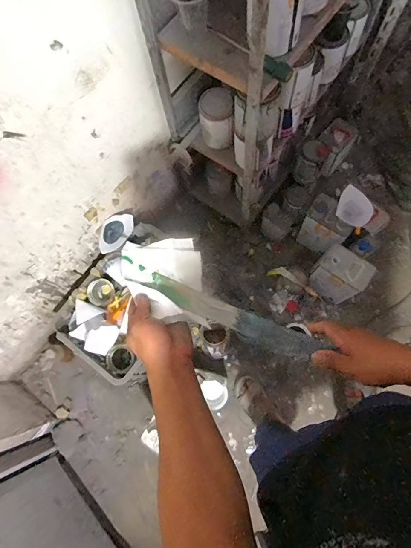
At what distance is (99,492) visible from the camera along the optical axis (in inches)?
49.81

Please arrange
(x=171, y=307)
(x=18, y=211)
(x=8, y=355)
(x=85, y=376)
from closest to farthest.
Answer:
(x=171, y=307) < (x=18, y=211) < (x=8, y=355) < (x=85, y=376)

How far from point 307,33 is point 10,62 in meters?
0.597

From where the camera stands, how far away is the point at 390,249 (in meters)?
1.436

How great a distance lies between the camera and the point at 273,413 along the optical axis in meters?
1.226

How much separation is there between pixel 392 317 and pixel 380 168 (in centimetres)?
66.4

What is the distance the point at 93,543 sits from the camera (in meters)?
1.078

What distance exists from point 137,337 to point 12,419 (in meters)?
0.986

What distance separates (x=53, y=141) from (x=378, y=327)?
1296mm

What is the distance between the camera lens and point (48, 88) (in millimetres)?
681

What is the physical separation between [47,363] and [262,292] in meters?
0.936

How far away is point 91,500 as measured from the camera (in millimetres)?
1257

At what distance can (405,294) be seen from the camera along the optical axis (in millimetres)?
1401

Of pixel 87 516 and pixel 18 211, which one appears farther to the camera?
pixel 87 516

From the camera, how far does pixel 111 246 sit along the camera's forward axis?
3.952ft

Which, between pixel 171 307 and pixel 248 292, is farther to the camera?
pixel 248 292

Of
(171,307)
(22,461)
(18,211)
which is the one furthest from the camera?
(22,461)

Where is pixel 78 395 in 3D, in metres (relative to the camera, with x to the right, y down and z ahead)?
(-0.506, 0.484, 1.349)

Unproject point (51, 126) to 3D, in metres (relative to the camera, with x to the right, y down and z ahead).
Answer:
(-0.336, -0.323, 0.742)

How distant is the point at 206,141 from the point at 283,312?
736mm

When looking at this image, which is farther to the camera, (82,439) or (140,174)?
(82,439)

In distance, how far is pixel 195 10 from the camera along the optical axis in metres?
0.712

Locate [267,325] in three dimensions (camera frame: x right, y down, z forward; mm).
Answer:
(250, 207, 1368)
